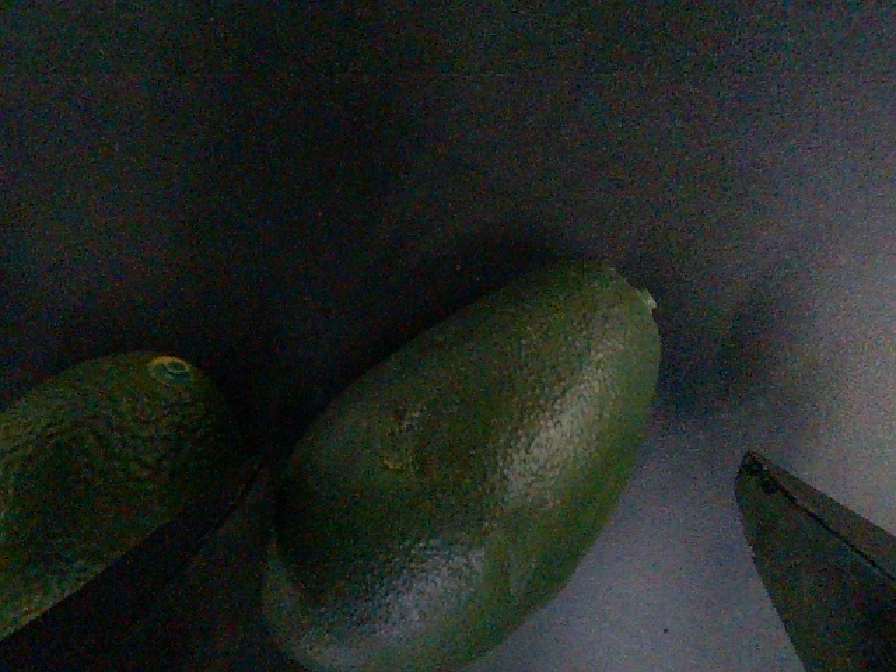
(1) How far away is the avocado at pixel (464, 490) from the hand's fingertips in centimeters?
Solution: 1.6 centimeters
